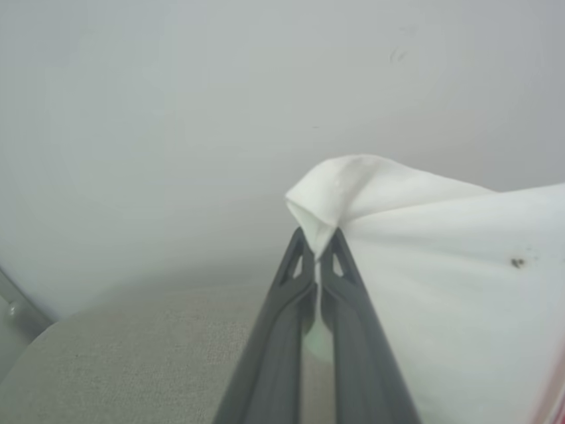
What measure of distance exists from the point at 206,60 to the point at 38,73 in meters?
0.21

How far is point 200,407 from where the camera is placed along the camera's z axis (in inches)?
12.42

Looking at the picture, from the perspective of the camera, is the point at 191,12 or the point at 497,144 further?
the point at 497,144

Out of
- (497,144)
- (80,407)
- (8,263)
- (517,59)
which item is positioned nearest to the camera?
(80,407)

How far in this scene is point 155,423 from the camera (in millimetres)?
311

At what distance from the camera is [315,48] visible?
40.0 cm

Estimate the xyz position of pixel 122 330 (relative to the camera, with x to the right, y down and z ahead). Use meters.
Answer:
(-0.186, 0.139, 0.410)

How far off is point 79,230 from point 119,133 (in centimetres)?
20.9

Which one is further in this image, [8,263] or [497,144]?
[8,263]

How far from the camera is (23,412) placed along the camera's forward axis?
342mm

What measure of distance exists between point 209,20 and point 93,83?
0.562 ft

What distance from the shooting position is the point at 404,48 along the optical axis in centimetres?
38.9

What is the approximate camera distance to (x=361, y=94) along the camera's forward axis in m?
0.42

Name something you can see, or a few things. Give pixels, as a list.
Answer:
- white sleeve (335, 194)

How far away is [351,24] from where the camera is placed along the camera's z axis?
380mm

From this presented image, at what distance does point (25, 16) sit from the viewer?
0.40 meters

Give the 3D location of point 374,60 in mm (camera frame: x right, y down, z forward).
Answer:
(115, -192, 400)

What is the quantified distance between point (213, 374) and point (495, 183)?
1.581 feet
